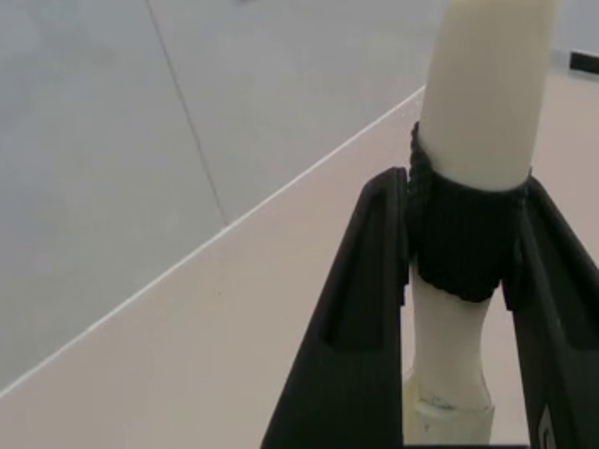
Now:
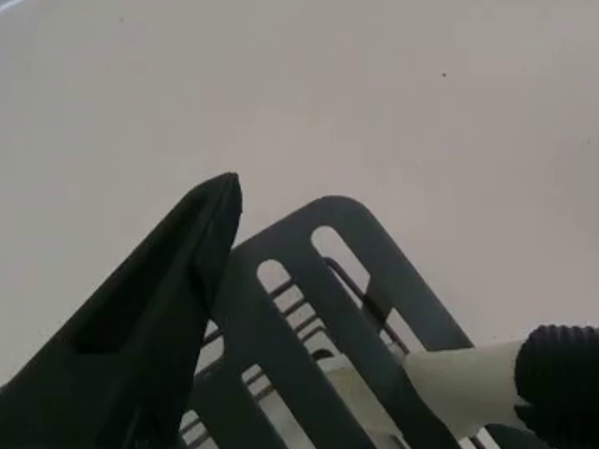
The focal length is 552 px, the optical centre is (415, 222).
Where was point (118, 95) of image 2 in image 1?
[220, 350]
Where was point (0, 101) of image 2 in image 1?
[135, 366]
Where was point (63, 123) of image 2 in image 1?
[179, 378]
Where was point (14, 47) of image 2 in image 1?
[146, 323]
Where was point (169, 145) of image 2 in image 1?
[258, 388]
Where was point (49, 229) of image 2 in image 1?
out of view
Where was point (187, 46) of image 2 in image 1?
[270, 305]
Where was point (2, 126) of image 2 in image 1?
[136, 386]
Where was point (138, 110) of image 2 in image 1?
[234, 361]
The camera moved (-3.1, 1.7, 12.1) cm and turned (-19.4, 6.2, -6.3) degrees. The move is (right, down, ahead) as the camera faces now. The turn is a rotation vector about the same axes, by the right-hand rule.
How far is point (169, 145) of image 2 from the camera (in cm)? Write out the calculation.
Same point in image 1: (258, 388)
Lens distortion: small
With the camera's turn undone = (258, 388) rotated by (19.4, -6.2, 6.3) degrees = (191, 178)
Disparity in y = 178 - 145 = 33 px
Pixels from centre = 178 - 222 = -44 px
Depth = (focal length · move down - pixels from centre · move ahead) / disparity = (552 · 1.7 - (-44) · 12.1) / 33 = (938.4 - (-532.4)) / 33 = 1470.8 / 33 = 44.6 cm
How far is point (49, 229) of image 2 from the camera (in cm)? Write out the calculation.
Same point in image 1: out of view, so can't triangulate
Depth by eye ≈ 39.2 cm
